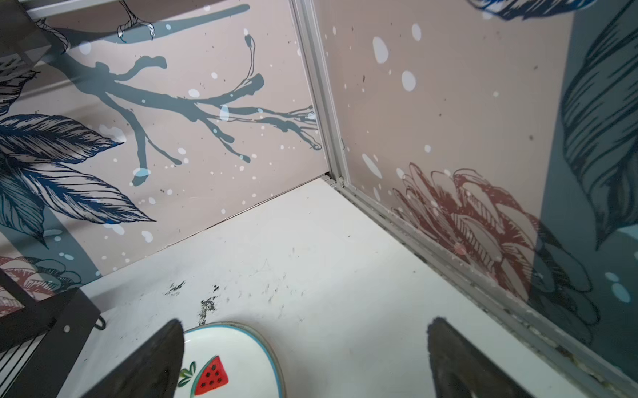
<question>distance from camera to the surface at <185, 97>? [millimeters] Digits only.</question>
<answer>463</answer>
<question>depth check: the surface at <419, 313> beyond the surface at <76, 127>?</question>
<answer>No.</answer>
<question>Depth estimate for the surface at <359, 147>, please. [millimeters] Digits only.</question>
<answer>504</answer>
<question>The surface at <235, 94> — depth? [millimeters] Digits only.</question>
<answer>494</answer>
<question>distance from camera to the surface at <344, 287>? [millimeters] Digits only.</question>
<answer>320</answer>
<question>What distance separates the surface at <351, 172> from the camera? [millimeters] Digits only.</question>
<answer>596</answer>
